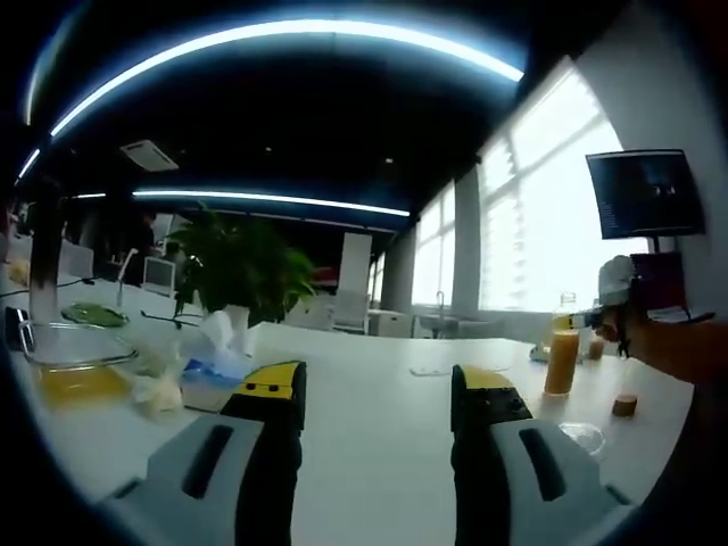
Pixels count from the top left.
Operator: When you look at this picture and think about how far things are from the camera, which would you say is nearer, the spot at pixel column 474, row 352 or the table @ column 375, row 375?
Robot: It's the table @ column 375, row 375.
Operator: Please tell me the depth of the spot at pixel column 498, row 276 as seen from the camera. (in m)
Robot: Maybe 1.960 meters.
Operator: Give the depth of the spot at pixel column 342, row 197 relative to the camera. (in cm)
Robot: That's 414.3 centimeters.
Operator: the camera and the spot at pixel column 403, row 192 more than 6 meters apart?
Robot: no
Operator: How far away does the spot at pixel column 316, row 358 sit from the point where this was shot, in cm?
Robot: Depth: 60.1 centimeters.
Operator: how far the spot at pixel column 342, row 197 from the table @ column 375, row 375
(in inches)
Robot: That's roughly 154.4 inches.
